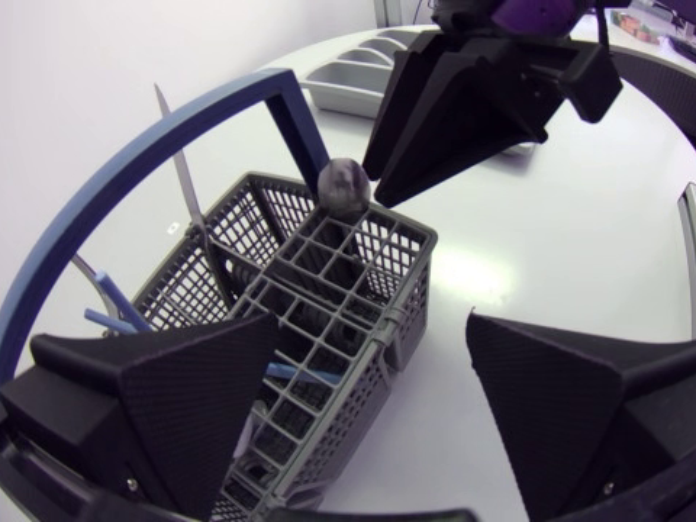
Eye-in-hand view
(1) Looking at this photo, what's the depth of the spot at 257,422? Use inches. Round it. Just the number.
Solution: 5
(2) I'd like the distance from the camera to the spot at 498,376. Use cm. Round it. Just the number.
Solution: 8
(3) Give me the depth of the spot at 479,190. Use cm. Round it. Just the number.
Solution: 33
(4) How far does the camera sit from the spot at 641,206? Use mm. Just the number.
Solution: 274
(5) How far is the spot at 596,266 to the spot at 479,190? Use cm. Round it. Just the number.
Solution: 15
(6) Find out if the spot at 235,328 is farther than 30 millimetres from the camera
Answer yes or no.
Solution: Yes.
